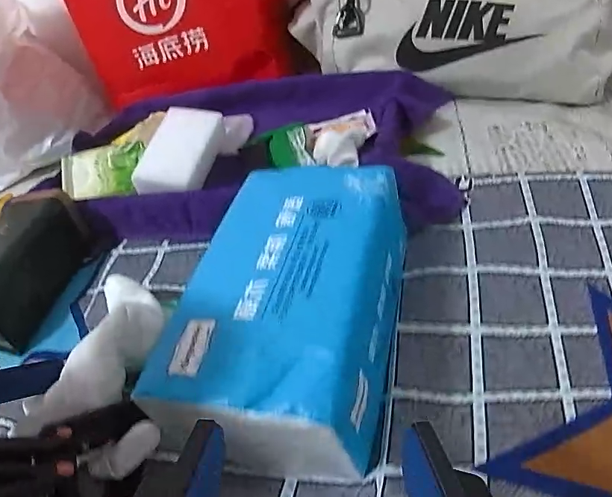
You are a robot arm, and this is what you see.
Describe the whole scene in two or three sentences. A blue plastic-wrapped pack lies on a dark grey cloth with a white grid pattern, with gripper fingers visible at the bottom edge. Behind it, a purple cloth holds a white block and some small packages, and a gloved hand is at the lower left. A red bag with white Chinese characters and a pale Nike bag stand in the background.
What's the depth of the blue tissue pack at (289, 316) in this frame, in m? I'd estimate 0.175 meters.
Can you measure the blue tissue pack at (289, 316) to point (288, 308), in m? About 0.004 meters.
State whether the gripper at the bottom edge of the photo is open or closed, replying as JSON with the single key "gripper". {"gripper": "open"}
